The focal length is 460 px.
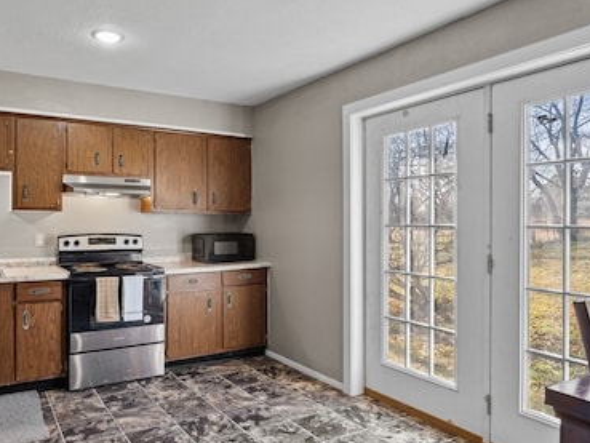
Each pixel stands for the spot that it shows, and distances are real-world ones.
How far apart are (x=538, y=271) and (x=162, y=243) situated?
3122 millimetres

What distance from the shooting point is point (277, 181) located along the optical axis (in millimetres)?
4355

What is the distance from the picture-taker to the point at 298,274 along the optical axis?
4.11 meters

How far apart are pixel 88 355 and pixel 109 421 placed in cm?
73

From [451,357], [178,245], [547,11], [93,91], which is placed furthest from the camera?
[178,245]

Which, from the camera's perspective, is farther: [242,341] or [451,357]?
[242,341]

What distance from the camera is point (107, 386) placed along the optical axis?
349 cm

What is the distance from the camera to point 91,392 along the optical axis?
11.0 ft

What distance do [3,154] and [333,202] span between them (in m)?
2.61

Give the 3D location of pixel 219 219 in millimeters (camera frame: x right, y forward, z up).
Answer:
(-811, 4828, 17)

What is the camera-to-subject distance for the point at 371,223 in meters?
3.52

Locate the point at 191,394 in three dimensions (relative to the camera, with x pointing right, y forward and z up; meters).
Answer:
(-0.79, 3.41, -1.30)

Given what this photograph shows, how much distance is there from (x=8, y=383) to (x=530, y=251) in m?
3.50

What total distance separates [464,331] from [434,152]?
3.65 feet

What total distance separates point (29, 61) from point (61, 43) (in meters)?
0.50

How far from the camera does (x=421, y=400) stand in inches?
125

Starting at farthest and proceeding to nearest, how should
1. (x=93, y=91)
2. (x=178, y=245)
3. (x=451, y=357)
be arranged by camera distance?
(x=178, y=245), (x=93, y=91), (x=451, y=357)

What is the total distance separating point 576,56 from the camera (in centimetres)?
243

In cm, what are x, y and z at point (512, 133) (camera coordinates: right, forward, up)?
(114, 269, 47)

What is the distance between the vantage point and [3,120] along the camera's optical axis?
336 cm

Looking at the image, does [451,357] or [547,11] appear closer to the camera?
[547,11]

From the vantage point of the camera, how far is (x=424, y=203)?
3.17 meters

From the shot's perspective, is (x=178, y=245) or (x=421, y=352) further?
(x=178, y=245)
